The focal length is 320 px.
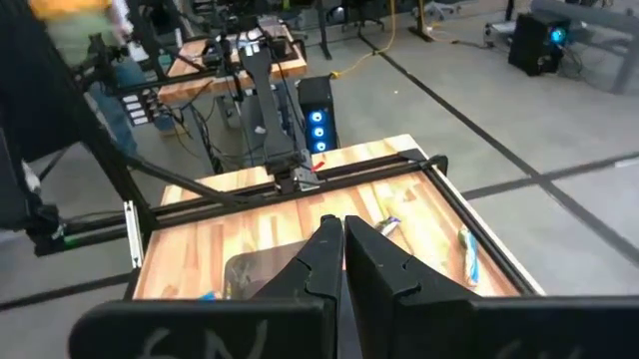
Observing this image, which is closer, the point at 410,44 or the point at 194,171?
the point at 194,171

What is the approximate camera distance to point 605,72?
9.579 ft

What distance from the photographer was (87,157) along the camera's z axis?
296.0cm

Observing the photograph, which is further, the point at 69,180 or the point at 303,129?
the point at 69,180

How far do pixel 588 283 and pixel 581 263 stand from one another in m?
0.11

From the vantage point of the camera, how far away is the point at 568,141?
228.1 cm

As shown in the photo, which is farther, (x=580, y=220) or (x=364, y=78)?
(x=364, y=78)

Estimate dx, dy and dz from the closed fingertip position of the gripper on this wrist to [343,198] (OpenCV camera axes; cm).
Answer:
(5.5, 3.6, 71.8)

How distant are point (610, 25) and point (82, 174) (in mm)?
4664

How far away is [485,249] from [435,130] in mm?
2132

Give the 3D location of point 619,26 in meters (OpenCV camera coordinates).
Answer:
(2.534, -1.268, 2.720)

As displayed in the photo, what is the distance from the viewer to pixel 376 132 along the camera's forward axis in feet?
8.91

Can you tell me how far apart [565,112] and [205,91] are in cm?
272.4

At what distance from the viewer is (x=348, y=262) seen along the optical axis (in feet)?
0.31

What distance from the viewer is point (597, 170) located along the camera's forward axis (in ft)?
6.59

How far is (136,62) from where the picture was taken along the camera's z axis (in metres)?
1.82

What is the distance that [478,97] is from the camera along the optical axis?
298.0cm

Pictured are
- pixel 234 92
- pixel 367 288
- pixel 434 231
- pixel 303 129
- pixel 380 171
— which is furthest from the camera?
pixel 303 129

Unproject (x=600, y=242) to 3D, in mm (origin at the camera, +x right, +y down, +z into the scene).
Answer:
(1398, 324, 1595)

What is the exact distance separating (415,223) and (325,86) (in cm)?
177.8

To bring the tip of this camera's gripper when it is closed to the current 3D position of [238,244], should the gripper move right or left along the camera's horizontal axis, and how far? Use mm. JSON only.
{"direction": "left", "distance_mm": 193}

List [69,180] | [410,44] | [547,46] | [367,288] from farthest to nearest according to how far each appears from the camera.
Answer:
[410,44]
[547,46]
[69,180]
[367,288]

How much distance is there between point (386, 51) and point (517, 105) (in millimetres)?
2057

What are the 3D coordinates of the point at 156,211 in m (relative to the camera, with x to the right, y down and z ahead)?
(-0.424, 0.091, 0.853)

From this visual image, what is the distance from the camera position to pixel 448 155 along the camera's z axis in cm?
233.4

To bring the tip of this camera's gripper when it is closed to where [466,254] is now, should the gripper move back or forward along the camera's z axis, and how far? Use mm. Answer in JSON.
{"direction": "forward", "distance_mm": 513}

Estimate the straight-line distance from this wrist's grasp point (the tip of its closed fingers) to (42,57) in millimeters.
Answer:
674
